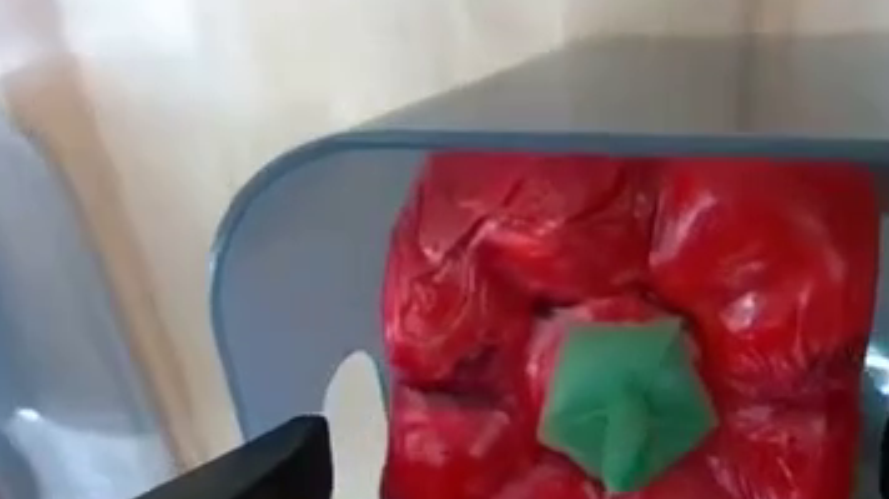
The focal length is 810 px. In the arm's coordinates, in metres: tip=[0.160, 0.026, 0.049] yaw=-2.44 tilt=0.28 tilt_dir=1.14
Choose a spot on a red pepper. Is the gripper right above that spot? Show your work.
Red pepper: at (618, 407)
Spot straight below the gripper: (611, 450)
Error right in the image ≈ 0.002 m
Error up in the image ≈ 0.017 m
Image right, in the arm's axes = (cos(yaw), sin(yaw)) = (cos(-2.44), sin(-2.44)) = (-0.764, -0.645)
Image up, in the arm's axes = (-sin(yaw), cos(yaw)) = (0.645, -0.764)
Move = error right × image right + error up × image up = 0.002 × (-0.764, -0.645) + 0.017 × (0.645, -0.764) = (0.009, -0.014) m
Goal = tip + move = (0.160, 0.026) + (0.009, -0.014) = (0.169, 0.012) m
Length of the move = √(0.009² + (-0.014)²) = 0.017 m
Lined up (within 0.02 m)? 0.017 < 0.02, so yes
